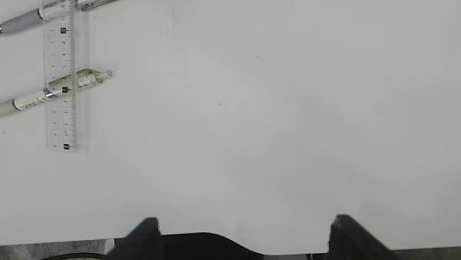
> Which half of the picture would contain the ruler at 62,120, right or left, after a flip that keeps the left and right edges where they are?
left
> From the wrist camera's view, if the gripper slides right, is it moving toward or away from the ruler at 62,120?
away from
